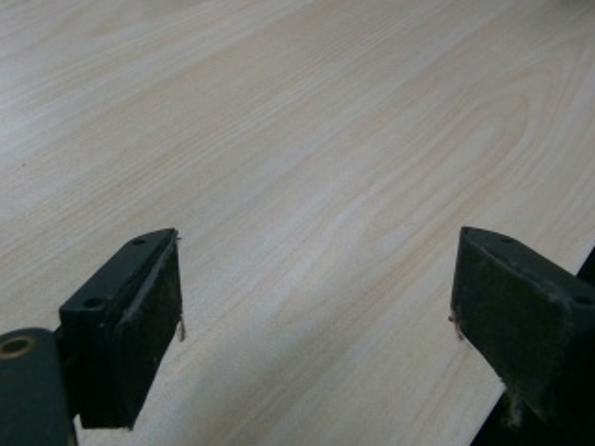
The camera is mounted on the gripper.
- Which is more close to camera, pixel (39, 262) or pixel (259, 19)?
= pixel (39, 262)
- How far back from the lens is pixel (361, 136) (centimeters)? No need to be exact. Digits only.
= 19
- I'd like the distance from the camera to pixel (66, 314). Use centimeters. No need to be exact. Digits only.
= 6
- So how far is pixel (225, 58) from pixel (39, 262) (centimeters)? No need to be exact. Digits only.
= 13
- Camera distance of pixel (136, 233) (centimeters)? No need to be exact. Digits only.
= 15
